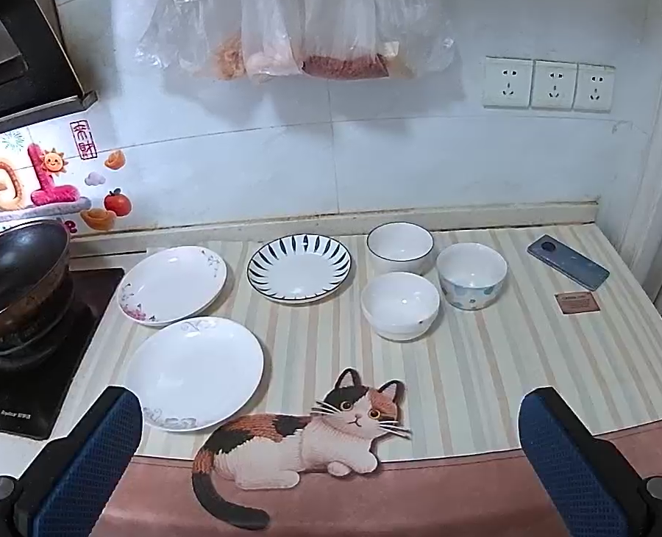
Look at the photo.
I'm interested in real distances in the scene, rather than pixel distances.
**Find the distance between point (393,200) and point (300,270). Use a full sentence.**
The direct distance between point (393,200) and point (300,270) works out to 220 millimetres.

**How far off is the table at (487,371) from whoever took this picture? Use a full sentence. If something is missing from the image, reply unknown.**
In this image, the depth of the table at (487,371) is roughly 605 millimetres.

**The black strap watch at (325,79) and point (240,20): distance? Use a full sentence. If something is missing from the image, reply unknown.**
unknown

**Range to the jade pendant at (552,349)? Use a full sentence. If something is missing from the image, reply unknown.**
unknown

